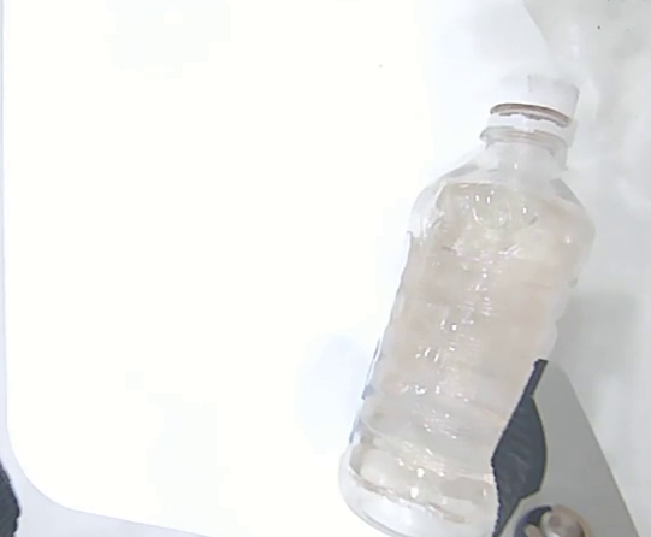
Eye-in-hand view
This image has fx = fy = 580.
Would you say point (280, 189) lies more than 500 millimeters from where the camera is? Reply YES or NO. NO
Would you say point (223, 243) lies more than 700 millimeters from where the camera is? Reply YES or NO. NO
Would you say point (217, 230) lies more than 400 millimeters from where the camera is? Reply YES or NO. NO
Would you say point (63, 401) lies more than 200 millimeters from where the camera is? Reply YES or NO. YES
